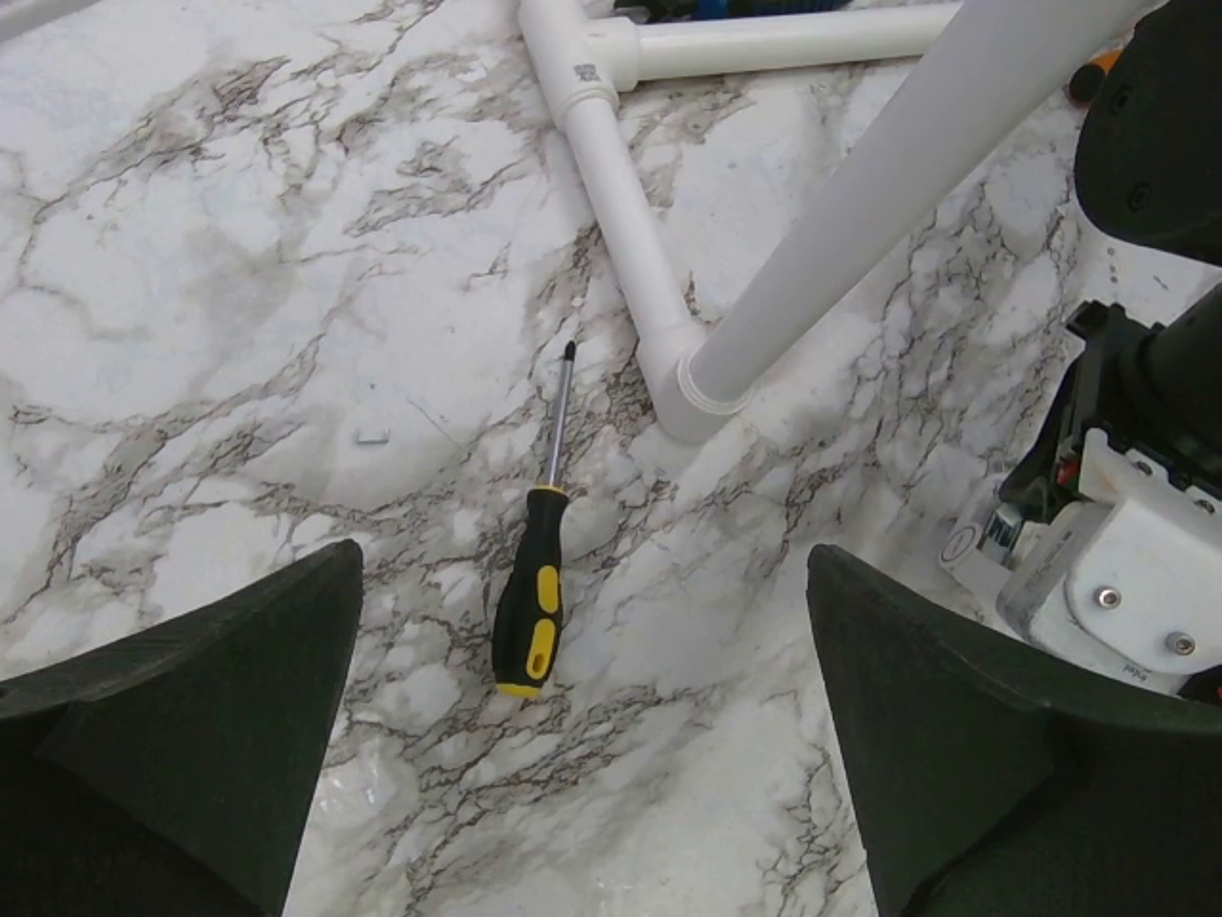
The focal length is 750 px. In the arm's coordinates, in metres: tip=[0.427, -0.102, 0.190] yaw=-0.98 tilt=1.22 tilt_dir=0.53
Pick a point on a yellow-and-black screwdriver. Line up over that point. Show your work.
Yellow-and-black screwdriver: pixel (527, 612)
Where the gripper would land: (531, 643)
Offset right in the picture ≈ -0.002 m
Offset up in the picture ≈ 0.012 m
Picture right, in the arm's axes = (cos(yaw), sin(yaw)) = (cos(-0.98), sin(-0.98)) = (0.557, -0.830)
Picture up, in the arm's axes = (-sin(yaw), cos(yaw)) = (0.830, 0.557)
Move = offset right × picture right + offset up × picture up = -0.002 × (0.557, -0.830) + 0.012 × (0.830, 0.557) = (0.009, 0.008) m
Goal = tip + move = (0.427, -0.102) + (0.009, 0.008) = (0.436, -0.094) m
Distance to move = √(0.009² + 0.008²) = 0.012 m
Lined up before moving (within 0.02 m)? 0.012 < 0.02, so yes
